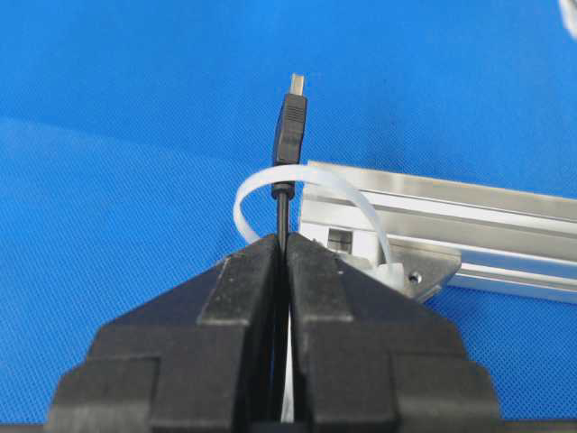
Prompt: What depth would a depth sensor at the camera report for point (398, 191)?
Response: 7.7 inches

Prompt: Quick sanity check: point (193, 253) more than 5.4 inches out from the camera? Return a boolean.
Response: True

Prompt: Seen from the camera, which is farther off, point (400, 404) or point (31, 275)?
Response: Point (31, 275)

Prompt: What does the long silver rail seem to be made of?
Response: It seems to be made of metal, probably aluminium.

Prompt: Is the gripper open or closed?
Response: The gripper looks closed, with its dark fingers together around a thin black cable.

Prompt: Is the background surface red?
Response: No, the background surface is blue.

Prompt: depth of the spot @ (291, 128)
Response: 6.0 inches

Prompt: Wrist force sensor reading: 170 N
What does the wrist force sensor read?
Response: 170 N

